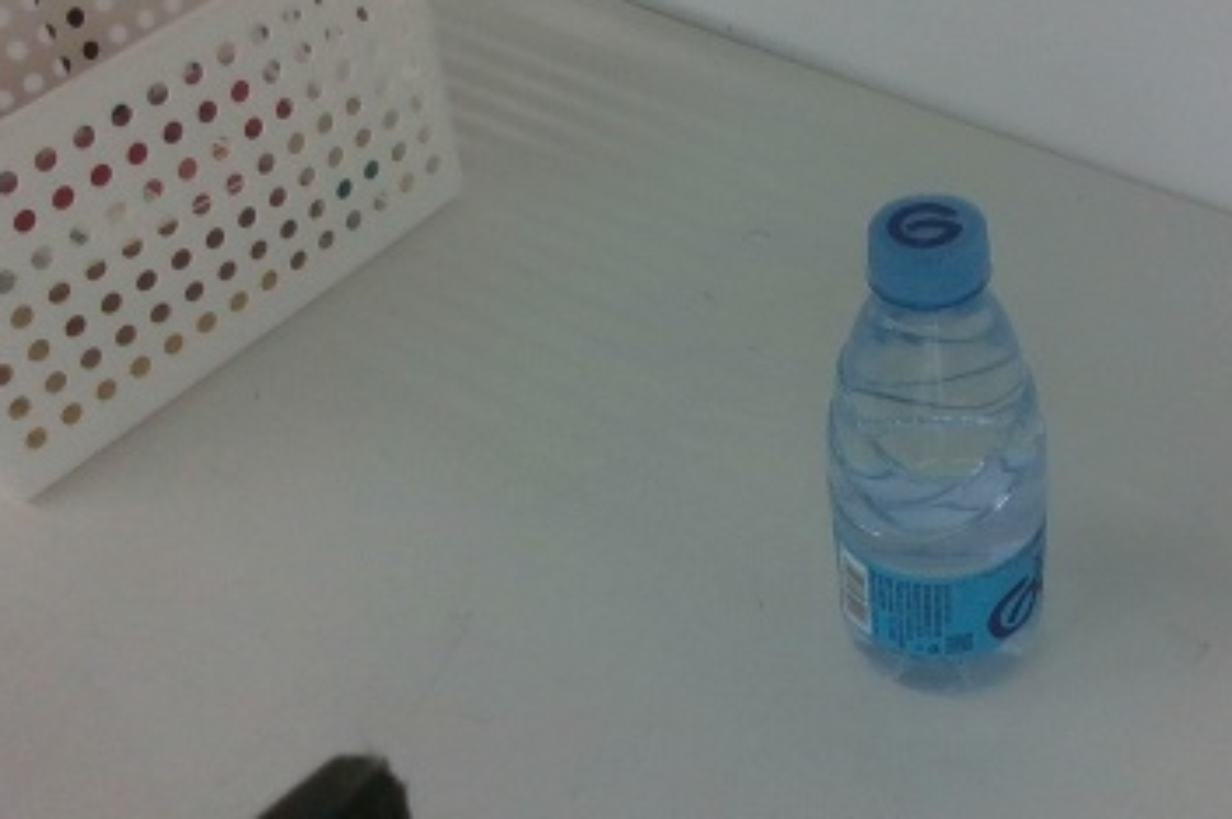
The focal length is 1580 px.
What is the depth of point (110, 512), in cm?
59.4
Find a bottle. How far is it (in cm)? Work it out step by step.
Pixel: (932, 460)
Edge pixels: (827, 439), (1044, 439)
Span in pixels = 1044 - 827 = 217 px
Real span ≈ 6.2 cm
Distance from the camera = focal length * real span / span in pixels = 1580 * 6.2 / 217 = 45.1 cm
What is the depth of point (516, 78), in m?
0.79
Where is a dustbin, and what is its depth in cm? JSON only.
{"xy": [64, 180], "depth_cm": 53.3}
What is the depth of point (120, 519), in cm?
59.1
